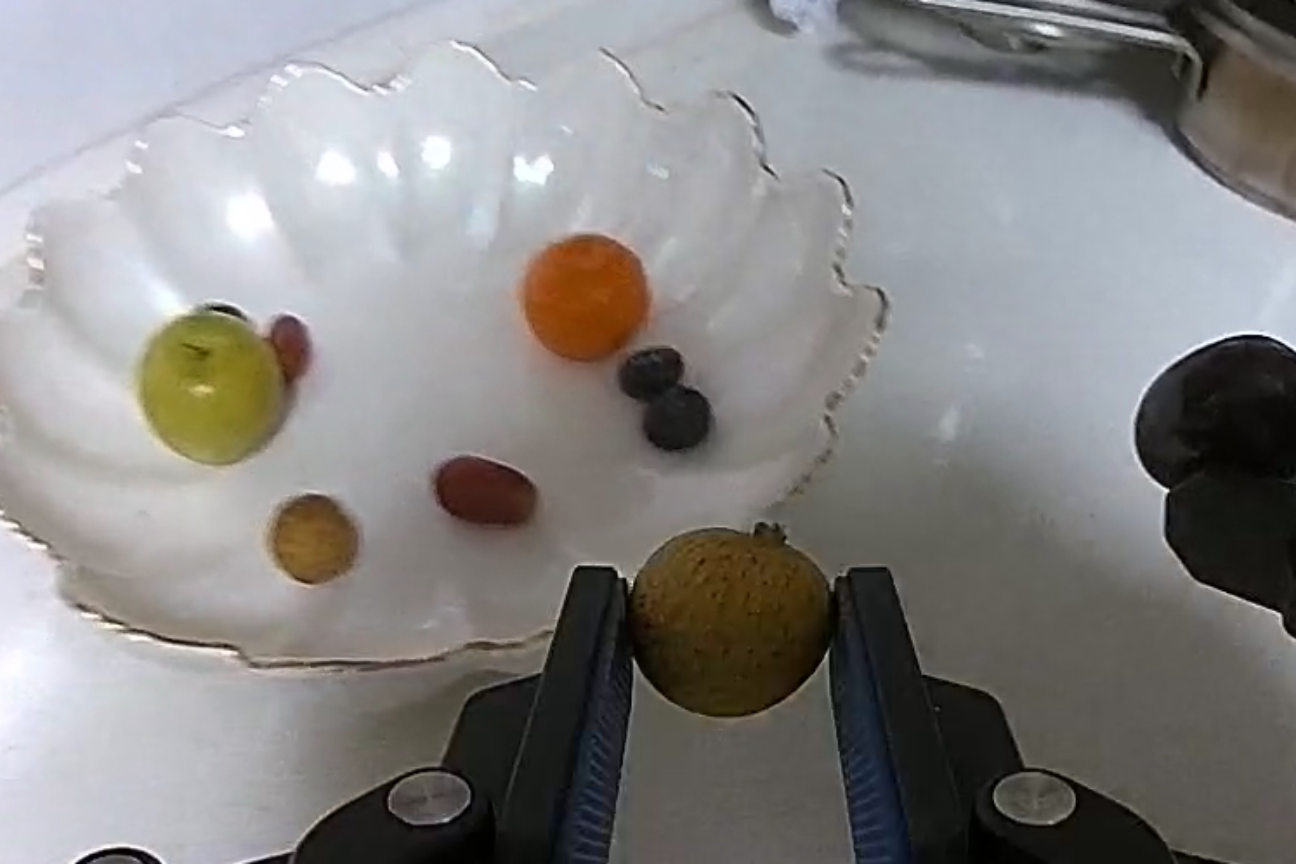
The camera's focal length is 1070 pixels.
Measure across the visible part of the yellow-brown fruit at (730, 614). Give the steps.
Physical size ~ 2.2 cm
Opposite edges: (725, 529), (737, 719)
Apparent size = sqrt((737 - 725)**2 + (719 - 529)**2) = 190 px
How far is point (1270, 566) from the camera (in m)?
0.13
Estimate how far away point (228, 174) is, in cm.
37.7
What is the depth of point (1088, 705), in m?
0.28
